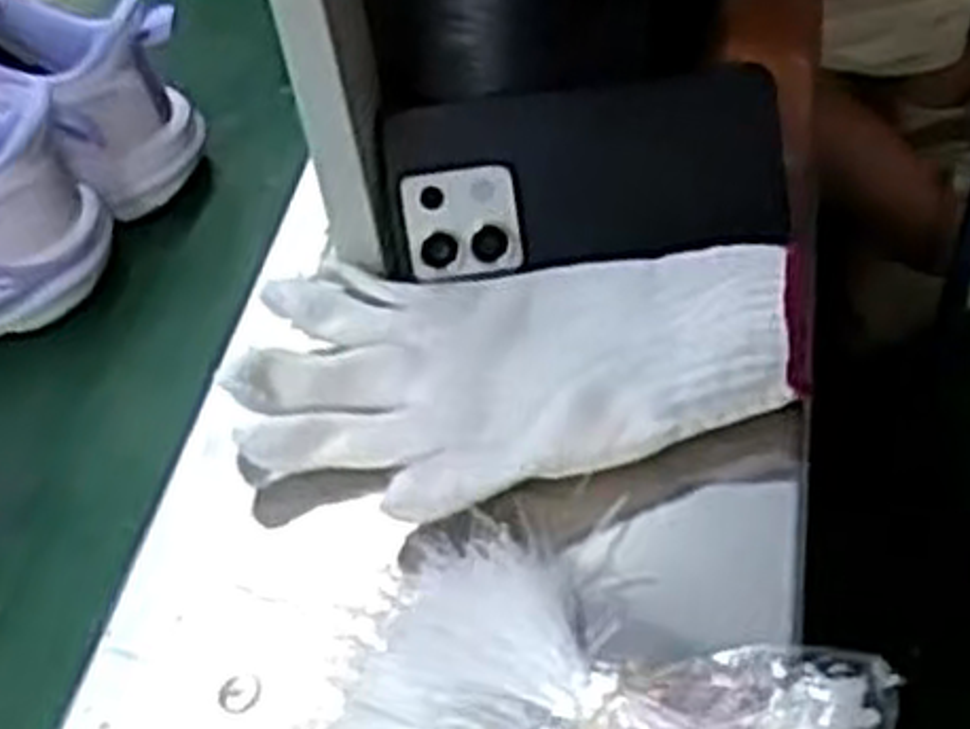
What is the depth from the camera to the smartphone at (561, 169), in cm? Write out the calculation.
Edges: (385, 192), (784, 151)
Physical span across the line of sight ≈ 16.7 cm
Span in the image = √((784 - 385)² + (192 - 151)²) = 401 px
Focal length ≈ 1520 px
Depth = focal length × physical span / span in the image = 1520 × 16.7 / 401 = 63.3 cm
